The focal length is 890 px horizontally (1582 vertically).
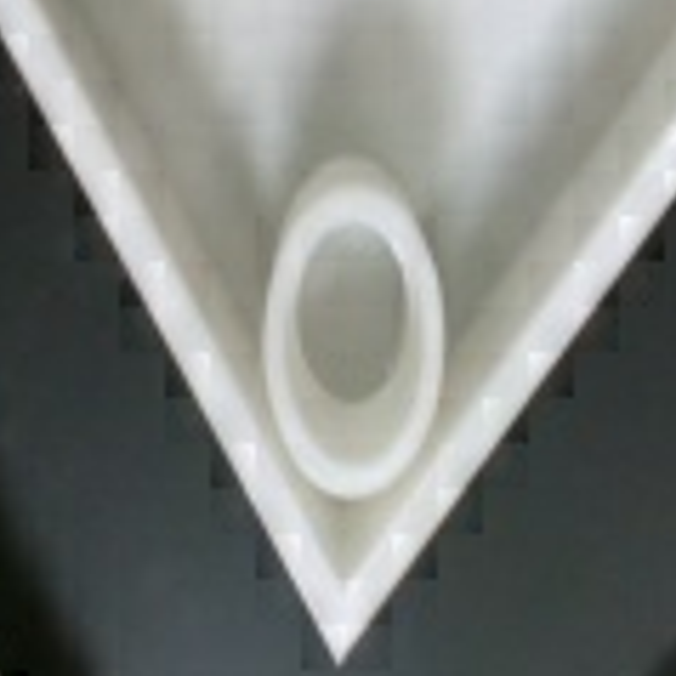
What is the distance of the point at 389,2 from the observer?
17.3 centimetres

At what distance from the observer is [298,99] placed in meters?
0.174

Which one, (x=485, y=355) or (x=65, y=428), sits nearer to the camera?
(x=485, y=355)

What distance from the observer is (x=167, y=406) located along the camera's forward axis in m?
0.189

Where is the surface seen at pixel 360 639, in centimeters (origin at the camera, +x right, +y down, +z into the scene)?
(0.5, 3.8, 19.9)

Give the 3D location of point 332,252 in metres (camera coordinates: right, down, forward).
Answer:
(-0.001, -0.009, 0.178)

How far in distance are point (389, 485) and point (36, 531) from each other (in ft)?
0.261

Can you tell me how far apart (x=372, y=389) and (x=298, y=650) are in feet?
0.139

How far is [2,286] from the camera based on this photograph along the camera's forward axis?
7.24 inches

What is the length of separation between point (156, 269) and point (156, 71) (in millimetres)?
32

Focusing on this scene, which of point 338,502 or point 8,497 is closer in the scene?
point 338,502

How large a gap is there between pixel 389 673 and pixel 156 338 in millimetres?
66

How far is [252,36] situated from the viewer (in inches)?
6.80

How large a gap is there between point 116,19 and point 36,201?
1.12 inches

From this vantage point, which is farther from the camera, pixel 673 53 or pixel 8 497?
pixel 8 497

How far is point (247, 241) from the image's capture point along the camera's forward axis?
0.577ft

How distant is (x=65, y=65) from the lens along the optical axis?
0.479 feet

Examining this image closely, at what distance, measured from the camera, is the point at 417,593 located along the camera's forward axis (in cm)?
19.8

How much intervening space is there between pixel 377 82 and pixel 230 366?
0.045 metres

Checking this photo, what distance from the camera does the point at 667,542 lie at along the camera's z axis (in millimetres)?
196

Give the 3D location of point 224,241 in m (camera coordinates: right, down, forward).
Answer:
(-0.022, -0.010, 0.175)
